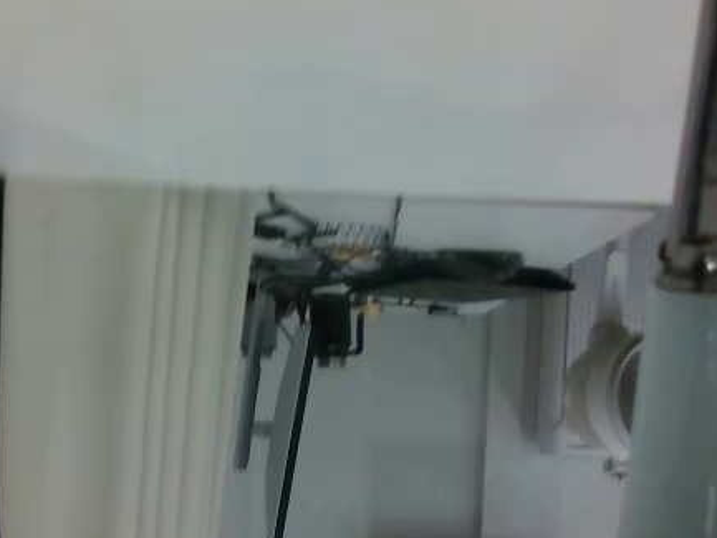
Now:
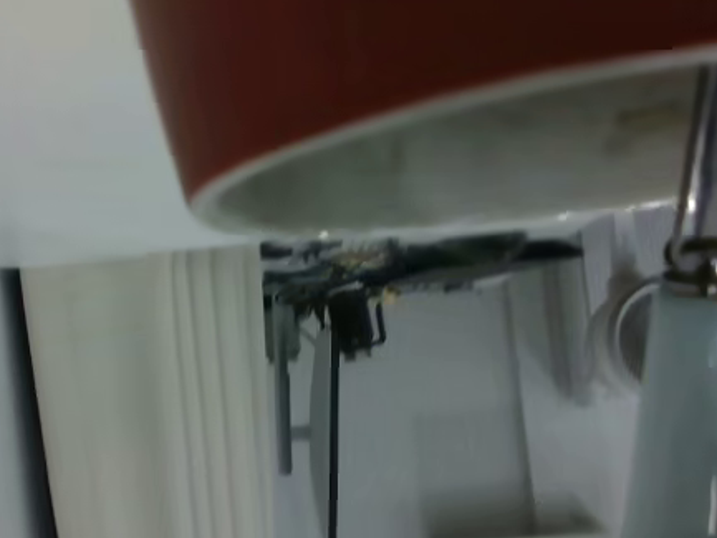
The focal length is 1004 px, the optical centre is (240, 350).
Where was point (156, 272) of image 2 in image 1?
[147, 204]
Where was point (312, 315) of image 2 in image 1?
[293, 313]
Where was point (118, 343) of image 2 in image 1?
[95, 273]
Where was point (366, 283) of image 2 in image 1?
[352, 288]
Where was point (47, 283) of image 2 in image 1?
[32, 194]
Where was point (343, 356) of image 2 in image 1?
[317, 361]
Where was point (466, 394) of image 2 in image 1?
[431, 424]
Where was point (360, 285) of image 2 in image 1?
[345, 289]
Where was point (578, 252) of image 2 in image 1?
[567, 286]
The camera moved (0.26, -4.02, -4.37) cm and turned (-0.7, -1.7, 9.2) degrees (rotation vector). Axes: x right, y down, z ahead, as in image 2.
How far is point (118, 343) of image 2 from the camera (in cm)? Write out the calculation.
Same point in image 1: (95, 273)
Lens distortion: small
Without the rotation = (95, 273) rotated by (0.7, 1.7, -9.2) degrees = (114, 283)
Parallax in y = 283 - 343 = -60 px
Pixels from centre = 283 - 350 = -67 px
Depth = (focal length × move down - pixels from centre × move ahead) / parallax = (1004 × (-4.02) - (-67) × (-4.37)) / (-60) = (-4036.08 - 292.79) / (-60) = -4328.87 / (-60) = 72.1 cm
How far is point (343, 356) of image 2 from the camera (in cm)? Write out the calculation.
Same point in image 1: (317, 361)
Lens distortion: small
Without the rotation = (317, 361) rotated by (0.7, 1.7, -9.2) degrees = (347, 334)
Parallax in y = 334 - 356 = -22 px
Pixels from centre = 334 - 350 = -16 px
Depth = (focal length × move down - pixels from centre × move ahead) / parallax = (1004 × (-4.02) - (-16) × (-4.37)) / (-22) = (-4036.08 - 69.92) / (-22) = -4106 / (-22) = 186.6 cm
